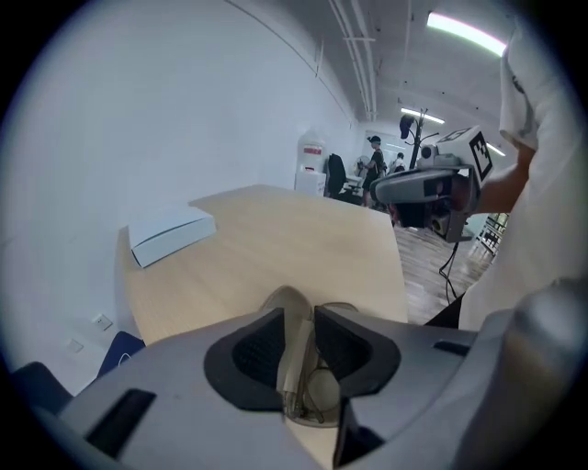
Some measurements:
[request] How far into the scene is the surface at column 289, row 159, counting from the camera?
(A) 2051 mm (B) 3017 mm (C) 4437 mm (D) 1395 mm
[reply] (D)
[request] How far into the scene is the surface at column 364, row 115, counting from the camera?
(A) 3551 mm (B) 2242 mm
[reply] (A)
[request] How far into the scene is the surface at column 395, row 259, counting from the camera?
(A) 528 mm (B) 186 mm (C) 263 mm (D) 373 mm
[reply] (D)
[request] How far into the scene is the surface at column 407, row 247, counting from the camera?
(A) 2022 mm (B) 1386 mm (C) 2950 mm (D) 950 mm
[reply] (A)
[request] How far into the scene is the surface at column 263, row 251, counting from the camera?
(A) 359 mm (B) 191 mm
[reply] (A)
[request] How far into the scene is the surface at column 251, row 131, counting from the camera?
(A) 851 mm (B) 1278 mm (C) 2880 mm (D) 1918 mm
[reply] (A)
